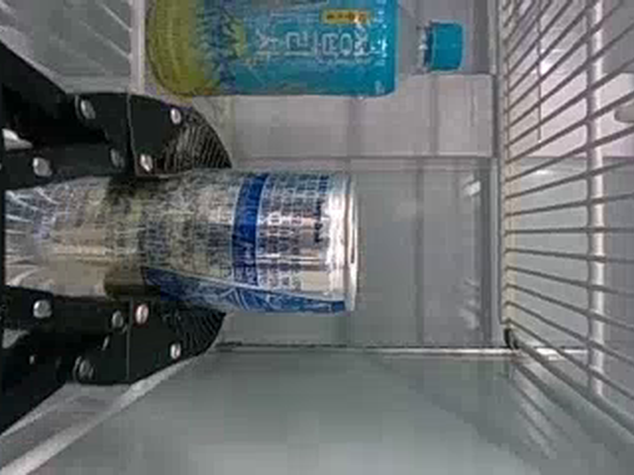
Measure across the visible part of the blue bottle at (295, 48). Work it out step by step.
Real span ≈ 20.4 cm
Opposite edges: (147, 48), (462, 48)
Span in the image = 462 − 147 = 315 px
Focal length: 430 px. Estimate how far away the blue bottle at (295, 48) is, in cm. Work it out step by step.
Depth = focal length × real span / span in the image = 430 × 20.4 / 315 = 27.8 cm
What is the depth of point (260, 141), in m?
0.432
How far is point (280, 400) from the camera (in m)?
0.286
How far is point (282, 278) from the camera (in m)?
0.149
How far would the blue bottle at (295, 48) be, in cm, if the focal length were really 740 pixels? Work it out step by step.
Depth = focal length × real span / span in the image = 740 × 20.4 / 315 = 47.9 cm
